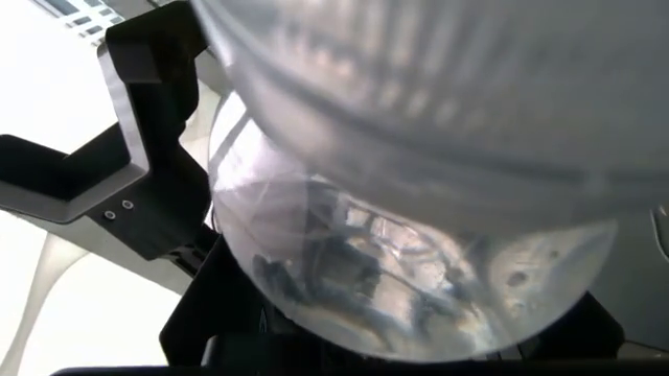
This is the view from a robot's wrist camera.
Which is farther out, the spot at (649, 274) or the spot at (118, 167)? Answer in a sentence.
The spot at (649, 274) lies farther out.
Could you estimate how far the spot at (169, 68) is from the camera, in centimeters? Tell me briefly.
Roughly 20.5 centimeters from the viewpoint.
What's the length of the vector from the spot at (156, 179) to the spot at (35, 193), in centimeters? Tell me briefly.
~9.7 centimeters
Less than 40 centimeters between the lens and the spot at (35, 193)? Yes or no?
yes
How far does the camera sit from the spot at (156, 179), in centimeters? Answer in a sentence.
The spot at (156, 179) sits about 26.5 centimeters away.
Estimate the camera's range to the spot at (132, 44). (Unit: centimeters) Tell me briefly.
18.9 centimeters from the camera.
